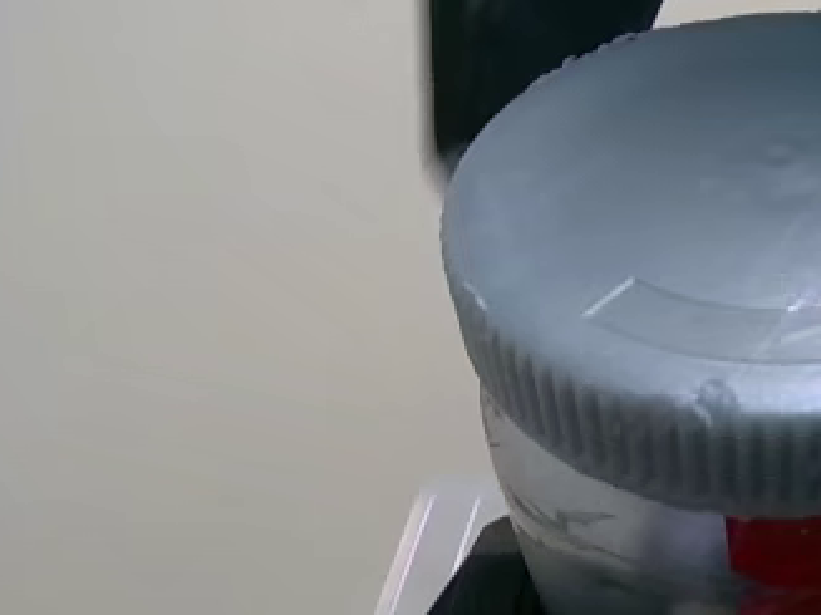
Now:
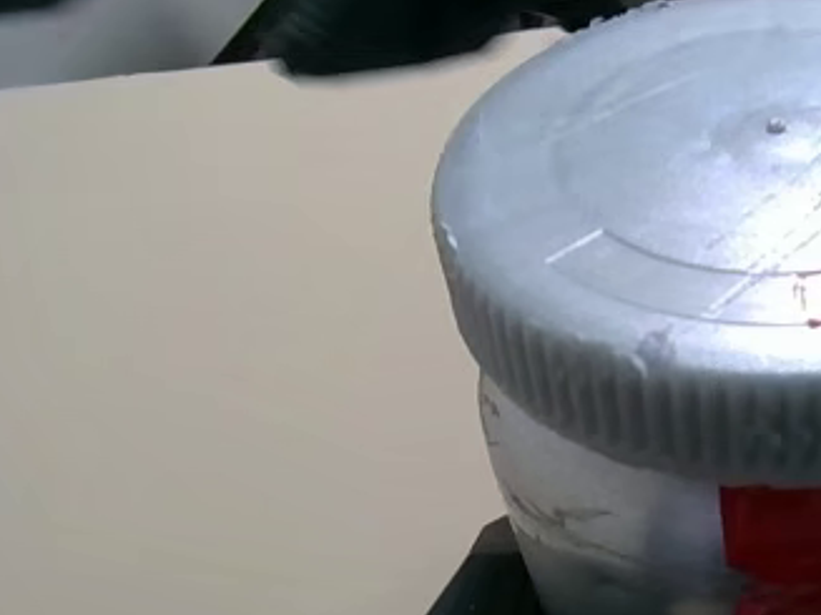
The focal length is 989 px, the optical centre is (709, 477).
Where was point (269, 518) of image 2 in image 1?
[307, 372]
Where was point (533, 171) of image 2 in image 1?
moved
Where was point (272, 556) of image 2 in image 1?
[311, 410]
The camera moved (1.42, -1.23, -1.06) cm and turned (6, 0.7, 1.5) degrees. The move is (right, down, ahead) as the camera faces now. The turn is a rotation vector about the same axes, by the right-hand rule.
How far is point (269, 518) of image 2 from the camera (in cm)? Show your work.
Match in image 1: (307, 372)
Lens distortion: small
With the camera's turn undone = (307, 372) rotated by (-6, -0.7, -1.5) degrees = (294, 486)
Disparity in y = 486 - 518 = -32 px
Pixels from centre = 486 - 477 = 9 px
Depth = (focal length * move down - pixels from centre * move ahead) / disparity = (989 * (-1.23) - 9 * (-1.06)) / (-32) = (-1216.47 - (-9.54)) / (-32) = -1206.93 / (-32) = 37.7 cm
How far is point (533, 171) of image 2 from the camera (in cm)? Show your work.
Match in image 1: it moved, so can't triangulate
Depth: about 7.5 cm
